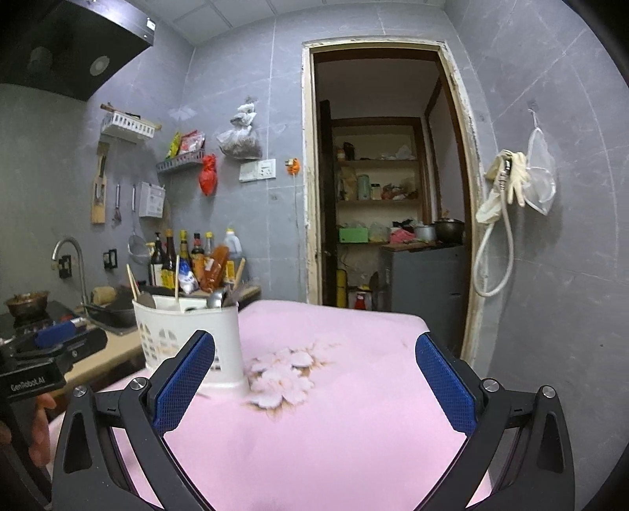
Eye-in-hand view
> Which has more distance from the camera: pixel (209, 223) or pixel (394, 228)?
Pixel (394, 228)
> Pixel (347, 266) is how far from the camera? In meters, please.
2.26 metres
> Distance of pixel (170, 109) from the lens? In meters, please.
0.98 metres
> How far from the camera would you say pixel (267, 266) is? In meters, please.
1.02 metres
> From where this photo was taken, how far away is pixel (336, 157)? In meters, please.
2.13 metres
> How far apart, point to point, are pixel (347, 266) and pixel (267, 266)? In meters, please.
1.34 metres
> Camera distance of pixel (376, 218)? In meters, please.
2.18 metres
